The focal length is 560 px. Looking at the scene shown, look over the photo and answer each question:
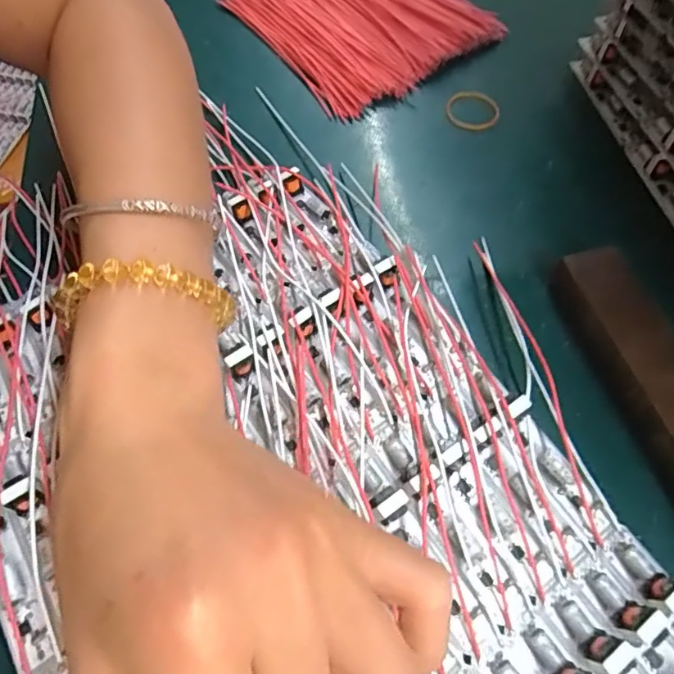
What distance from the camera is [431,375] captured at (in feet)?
0.77

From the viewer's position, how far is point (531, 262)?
281 millimetres

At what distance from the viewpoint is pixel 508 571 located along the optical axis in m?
0.21

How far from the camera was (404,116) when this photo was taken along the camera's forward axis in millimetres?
335

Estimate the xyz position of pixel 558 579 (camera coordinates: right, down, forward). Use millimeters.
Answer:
(77, 84, 208)

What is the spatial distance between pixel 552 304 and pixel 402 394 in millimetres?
90

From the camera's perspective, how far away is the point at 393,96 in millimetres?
337

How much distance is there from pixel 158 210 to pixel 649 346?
20.1 cm

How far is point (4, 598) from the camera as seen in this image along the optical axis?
186 millimetres

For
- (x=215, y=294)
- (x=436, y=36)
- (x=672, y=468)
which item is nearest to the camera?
(x=215, y=294)

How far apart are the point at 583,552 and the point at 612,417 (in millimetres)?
58

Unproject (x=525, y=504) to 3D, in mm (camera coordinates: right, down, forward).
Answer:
(68, 60, 214)

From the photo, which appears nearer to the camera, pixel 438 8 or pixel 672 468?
pixel 672 468

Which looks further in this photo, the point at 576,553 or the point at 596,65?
the point at 596,65

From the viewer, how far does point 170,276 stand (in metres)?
0.18

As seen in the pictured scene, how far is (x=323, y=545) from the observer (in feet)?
0.45

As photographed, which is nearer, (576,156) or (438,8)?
(576,156)

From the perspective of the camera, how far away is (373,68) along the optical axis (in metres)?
0.34

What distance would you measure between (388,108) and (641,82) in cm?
14.0

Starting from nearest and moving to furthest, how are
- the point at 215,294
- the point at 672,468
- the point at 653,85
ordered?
1. the point at 215,294
2. the point at 672,468
3. the point at 653,85

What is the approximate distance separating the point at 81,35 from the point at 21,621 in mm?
236

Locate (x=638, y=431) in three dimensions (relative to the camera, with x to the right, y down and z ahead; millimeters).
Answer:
(120, 37, 235)

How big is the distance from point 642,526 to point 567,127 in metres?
0.23
